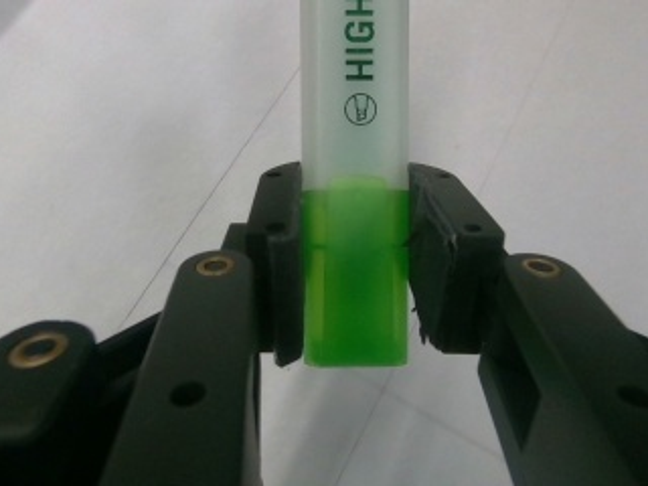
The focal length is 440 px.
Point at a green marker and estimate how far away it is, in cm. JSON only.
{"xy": [351, 29], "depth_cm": 8.9}
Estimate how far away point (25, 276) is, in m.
0.16
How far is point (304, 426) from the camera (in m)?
0.15
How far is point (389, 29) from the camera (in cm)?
9.0
